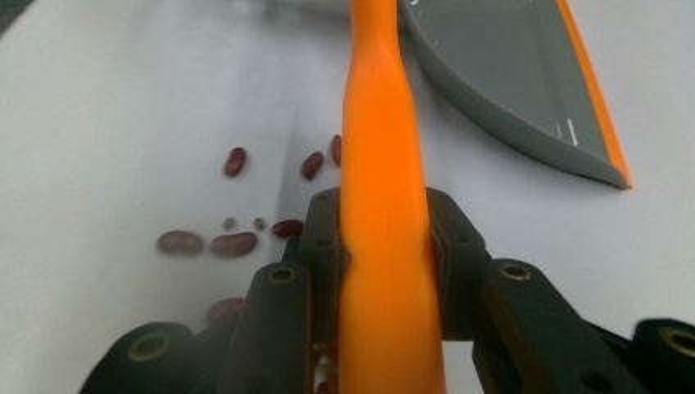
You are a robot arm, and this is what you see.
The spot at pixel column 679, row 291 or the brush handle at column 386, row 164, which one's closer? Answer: the brush handle at column 386, row 164
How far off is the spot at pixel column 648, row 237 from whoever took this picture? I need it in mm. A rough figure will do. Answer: about 188 mm
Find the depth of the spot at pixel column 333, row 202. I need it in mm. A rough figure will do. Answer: about 95 mm
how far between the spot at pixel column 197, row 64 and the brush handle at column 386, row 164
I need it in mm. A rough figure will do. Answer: about 144 mm
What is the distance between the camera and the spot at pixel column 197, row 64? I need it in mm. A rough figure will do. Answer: about 183 mm
